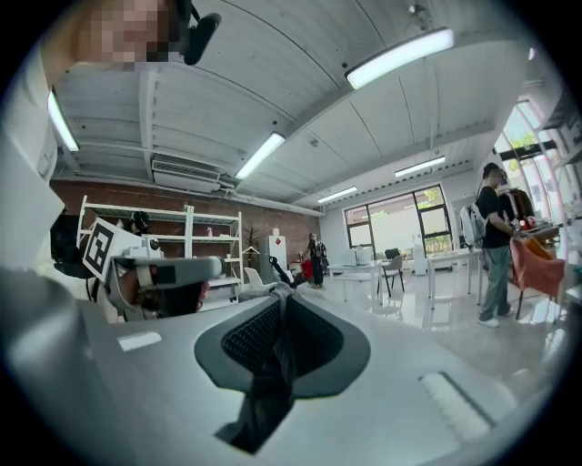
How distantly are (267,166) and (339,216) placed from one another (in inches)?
139.54

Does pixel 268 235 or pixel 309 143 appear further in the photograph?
pixel 268 235

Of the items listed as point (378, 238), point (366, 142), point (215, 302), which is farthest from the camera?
point (378, 238)

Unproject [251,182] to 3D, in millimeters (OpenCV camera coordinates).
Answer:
(-982, -1201, 3255)

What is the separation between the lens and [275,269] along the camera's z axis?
3.035m

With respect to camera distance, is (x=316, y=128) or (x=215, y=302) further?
(x=215, y=302)

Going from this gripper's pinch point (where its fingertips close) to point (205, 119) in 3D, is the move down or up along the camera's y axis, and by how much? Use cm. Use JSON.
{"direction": "up", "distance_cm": 155.5}

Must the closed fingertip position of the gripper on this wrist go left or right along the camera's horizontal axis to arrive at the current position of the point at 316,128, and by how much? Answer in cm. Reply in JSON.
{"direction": "right", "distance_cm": 39.3}

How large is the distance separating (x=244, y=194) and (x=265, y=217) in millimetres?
932

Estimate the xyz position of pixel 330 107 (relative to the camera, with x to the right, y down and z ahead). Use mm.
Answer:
(457, -1414, 1239)

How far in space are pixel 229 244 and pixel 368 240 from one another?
455.4cm

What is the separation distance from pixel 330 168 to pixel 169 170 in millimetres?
3276

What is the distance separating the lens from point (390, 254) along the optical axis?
11.980 feet

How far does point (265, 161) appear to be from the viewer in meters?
2.535

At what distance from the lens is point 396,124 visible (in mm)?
1539

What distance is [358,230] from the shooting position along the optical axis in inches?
192.13

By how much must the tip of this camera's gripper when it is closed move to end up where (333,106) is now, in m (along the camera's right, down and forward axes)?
(0.491, -1.475, 1.106)

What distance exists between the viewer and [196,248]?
2631 millimetres

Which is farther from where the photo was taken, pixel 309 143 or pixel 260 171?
pixel 260 171

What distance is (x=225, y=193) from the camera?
10.253ft

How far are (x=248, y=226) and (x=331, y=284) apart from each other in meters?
2.805

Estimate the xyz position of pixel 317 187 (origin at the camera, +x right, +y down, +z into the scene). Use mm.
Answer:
(750, -1213, 3687)

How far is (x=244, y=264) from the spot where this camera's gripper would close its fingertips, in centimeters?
336.3

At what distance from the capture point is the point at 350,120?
1.618m

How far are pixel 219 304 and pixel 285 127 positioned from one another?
10.611ft

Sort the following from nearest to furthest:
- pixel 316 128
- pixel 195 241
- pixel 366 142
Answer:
1. pixel 316 128
2. pixel 366 142
3. pixel 195 241

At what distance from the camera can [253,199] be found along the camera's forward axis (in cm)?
350.8
